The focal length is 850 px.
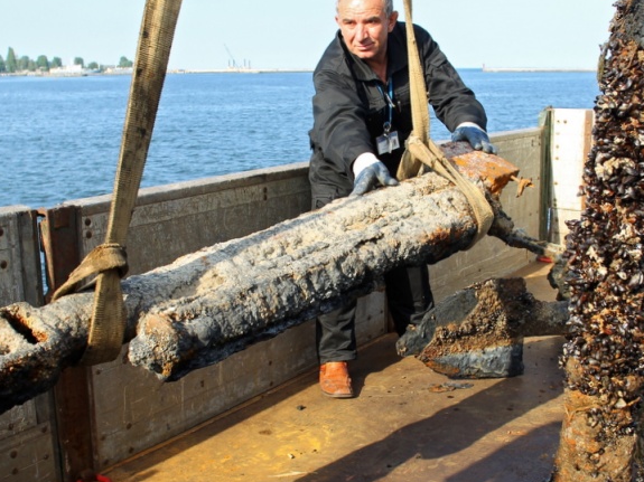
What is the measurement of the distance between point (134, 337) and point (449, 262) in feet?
13.2

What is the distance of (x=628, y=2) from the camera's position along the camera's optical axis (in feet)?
8.57

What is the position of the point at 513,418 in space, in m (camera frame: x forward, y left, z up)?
(4.39, -1.00, -0.94)

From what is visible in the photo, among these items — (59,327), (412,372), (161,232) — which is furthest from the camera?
(412,372)

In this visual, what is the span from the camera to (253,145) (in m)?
26.6

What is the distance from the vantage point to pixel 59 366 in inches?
96.5

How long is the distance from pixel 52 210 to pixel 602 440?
2.41 m

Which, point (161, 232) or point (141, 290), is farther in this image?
point (161, 232)

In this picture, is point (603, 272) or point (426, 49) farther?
point (426, 49)

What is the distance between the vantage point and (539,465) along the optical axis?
386 cm

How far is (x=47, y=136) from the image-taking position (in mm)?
35713

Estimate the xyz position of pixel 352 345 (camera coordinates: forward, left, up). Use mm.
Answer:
(4935, -176, -604)

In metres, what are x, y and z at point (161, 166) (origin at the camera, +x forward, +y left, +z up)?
(22.49, 4.09, 1.93)

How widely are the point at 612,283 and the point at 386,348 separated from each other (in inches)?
117

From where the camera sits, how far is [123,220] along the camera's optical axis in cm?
246

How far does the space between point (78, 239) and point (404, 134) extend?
2.01m

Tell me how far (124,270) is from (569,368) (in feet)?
4.98

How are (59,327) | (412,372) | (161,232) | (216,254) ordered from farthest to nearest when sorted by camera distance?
(412,372)
(161,232)
(216,254)
(59,327)

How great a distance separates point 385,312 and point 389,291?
442 millimetres

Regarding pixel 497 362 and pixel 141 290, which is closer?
pixel 141 290

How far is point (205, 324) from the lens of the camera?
8.54ft

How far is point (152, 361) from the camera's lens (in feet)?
8.19

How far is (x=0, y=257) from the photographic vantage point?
11.8ft
